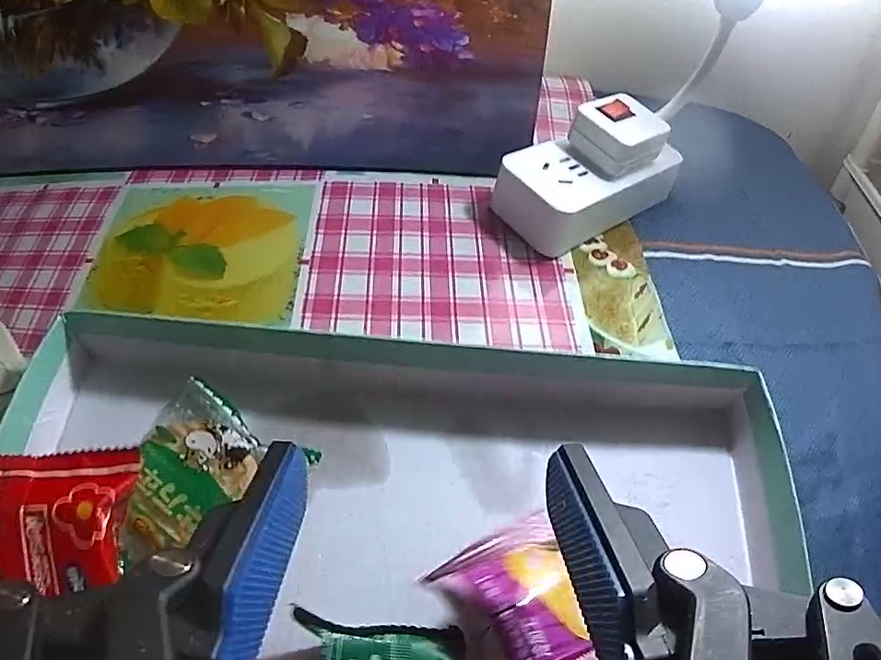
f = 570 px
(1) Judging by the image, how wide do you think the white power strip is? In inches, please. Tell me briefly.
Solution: 2.1 inches wide.
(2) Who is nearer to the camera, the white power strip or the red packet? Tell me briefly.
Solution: The red packet.
